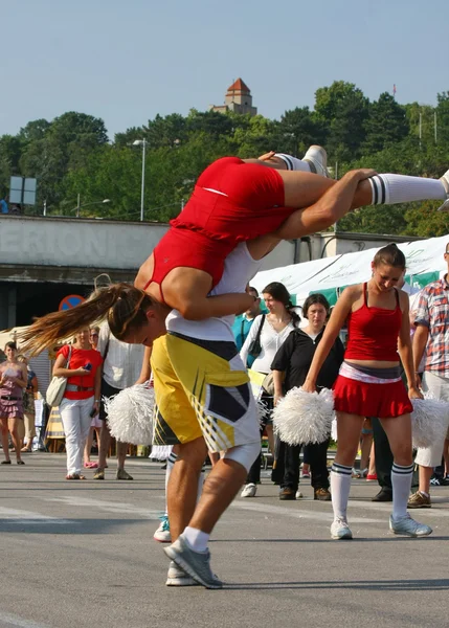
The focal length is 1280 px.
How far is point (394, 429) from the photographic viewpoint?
8.93 meters

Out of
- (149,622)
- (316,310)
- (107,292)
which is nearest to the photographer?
(149,622)

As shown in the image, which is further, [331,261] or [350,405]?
[331,261]

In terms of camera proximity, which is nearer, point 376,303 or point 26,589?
point 26,589

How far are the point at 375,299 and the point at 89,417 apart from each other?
7.61 m

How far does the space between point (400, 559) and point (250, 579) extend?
1.34 metres

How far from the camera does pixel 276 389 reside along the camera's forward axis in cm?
1260

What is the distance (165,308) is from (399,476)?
10.8 ft

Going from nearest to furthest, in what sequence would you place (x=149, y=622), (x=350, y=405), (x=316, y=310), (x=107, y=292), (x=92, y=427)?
1. (x=149, y=622)
2. (x=107, y=292)
3. (x=350, y=405)
4. (x=316, y=310)
5. (x=92, y=427)

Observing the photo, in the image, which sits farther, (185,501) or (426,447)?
(426,447)

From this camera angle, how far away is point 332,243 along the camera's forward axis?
4031 cm

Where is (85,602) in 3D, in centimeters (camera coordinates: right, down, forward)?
(-62, 127, 566)

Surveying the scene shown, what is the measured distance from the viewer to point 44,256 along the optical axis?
42219mm

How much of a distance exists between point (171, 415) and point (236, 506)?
4.99m

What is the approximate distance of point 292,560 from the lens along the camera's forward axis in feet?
24.2

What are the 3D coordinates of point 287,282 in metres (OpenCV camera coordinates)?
(1.13, -0.58, 23.11)

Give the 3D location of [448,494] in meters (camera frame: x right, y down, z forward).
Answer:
(2.25, 1.82, 12.88)

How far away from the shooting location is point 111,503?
37.1 feet

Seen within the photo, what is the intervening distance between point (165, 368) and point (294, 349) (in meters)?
6.33

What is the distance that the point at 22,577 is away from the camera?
6445 mm

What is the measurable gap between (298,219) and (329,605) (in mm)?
1808

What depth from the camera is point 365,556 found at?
7.61 m

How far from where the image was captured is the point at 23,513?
10250 millimetres
